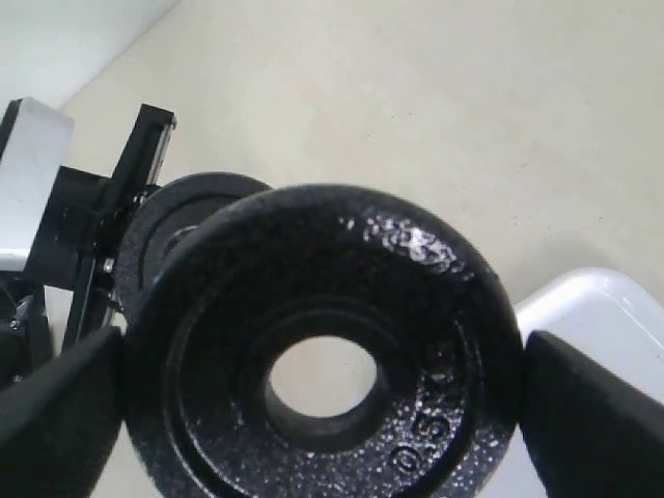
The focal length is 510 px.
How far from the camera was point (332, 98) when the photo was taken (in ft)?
1.813

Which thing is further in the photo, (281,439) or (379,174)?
(379,174)

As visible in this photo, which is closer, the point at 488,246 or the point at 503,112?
the point at 488,246

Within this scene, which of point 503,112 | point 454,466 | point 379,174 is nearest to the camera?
point 454,466

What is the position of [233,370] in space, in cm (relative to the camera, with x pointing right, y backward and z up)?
(-1.8, -9.5, -2.7)

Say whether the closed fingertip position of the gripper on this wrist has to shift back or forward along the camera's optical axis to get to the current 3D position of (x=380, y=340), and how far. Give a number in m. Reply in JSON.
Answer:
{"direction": "back", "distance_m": 0.024}

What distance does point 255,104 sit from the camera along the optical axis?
24.28 inches

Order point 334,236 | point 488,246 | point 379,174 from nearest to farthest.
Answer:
point 334,236
point 488,246
point 379,174

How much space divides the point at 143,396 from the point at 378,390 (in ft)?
0.141

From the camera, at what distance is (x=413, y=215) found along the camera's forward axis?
93 mm

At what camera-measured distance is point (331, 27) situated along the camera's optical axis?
61.2cm

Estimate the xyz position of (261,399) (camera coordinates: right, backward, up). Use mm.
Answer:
(-13, -97, -33)

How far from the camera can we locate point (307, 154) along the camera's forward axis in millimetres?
532

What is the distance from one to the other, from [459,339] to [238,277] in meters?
0.042

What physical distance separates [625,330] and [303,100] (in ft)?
1.286

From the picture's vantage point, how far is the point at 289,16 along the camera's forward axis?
66.9 centimetres

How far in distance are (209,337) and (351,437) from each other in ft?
0.110

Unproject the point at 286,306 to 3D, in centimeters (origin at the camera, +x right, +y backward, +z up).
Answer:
(-0.8, -9.4, -1.5)

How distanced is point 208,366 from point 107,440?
0.022 metres

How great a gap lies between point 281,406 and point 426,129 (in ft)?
1.361

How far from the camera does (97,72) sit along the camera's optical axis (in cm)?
85.1

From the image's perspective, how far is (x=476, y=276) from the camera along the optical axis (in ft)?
0.310

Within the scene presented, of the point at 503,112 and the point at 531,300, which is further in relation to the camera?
the point at 503,112

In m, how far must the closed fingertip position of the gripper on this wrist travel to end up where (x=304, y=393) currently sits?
0.034

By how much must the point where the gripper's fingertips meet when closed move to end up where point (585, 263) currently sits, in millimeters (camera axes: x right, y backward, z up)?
(171, -225, 8)

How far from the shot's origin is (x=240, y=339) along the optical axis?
94 millimetres

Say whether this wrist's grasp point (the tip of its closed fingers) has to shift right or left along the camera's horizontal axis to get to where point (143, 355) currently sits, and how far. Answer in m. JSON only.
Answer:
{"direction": "left", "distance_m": 0.033}
